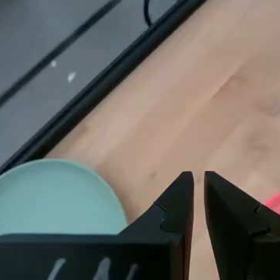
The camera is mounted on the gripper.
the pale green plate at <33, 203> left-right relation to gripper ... Left
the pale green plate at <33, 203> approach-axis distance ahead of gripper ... 144 millimeters
